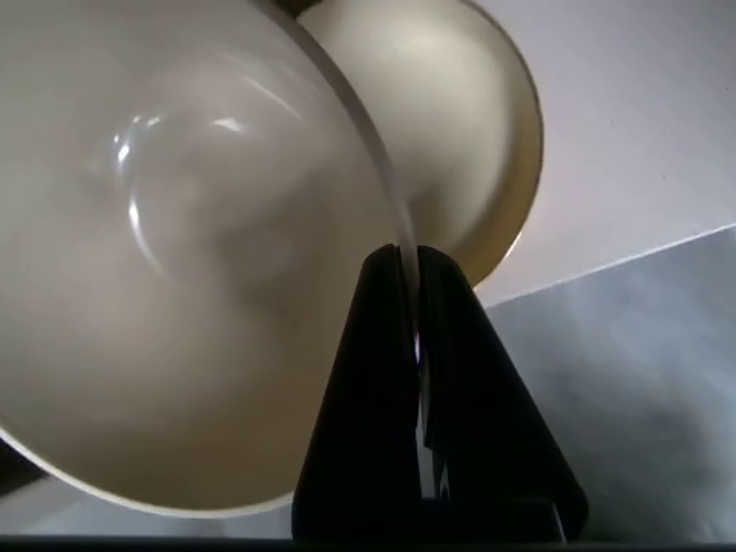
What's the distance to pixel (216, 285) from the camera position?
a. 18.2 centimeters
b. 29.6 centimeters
a
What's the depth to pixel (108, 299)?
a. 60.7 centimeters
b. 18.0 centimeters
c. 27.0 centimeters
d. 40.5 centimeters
b
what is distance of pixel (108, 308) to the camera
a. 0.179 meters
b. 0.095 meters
a
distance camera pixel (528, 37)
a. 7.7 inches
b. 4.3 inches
a
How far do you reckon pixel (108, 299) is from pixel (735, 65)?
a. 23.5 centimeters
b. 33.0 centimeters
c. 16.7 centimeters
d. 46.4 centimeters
a
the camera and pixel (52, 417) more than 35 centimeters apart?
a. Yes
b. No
b
